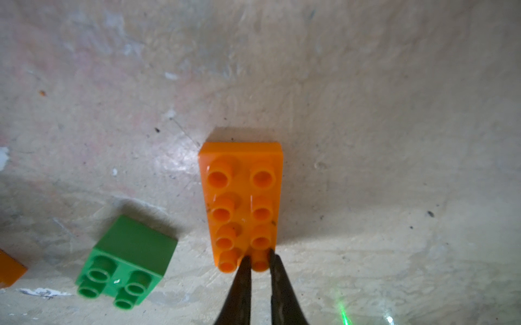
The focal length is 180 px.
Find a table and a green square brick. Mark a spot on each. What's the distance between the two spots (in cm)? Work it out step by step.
Table: at (366, 112), depth ≈ 7.1 cm
Green square brick: at (127, 261), depth ≈ 8.2 cm
Gap in the image plane ≈ 11.7 cm
Depth gap = 8.2 - 7.1 = 1.1 cm
Total distance = √(gap in the image plane² + depth gap²) = √(11.7² + 1.1²) = 11.8 cm
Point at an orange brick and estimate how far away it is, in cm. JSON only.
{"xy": [242, 196], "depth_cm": 7.5}
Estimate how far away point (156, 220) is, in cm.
9.6
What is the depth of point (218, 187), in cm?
6.9
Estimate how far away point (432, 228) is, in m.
0.101
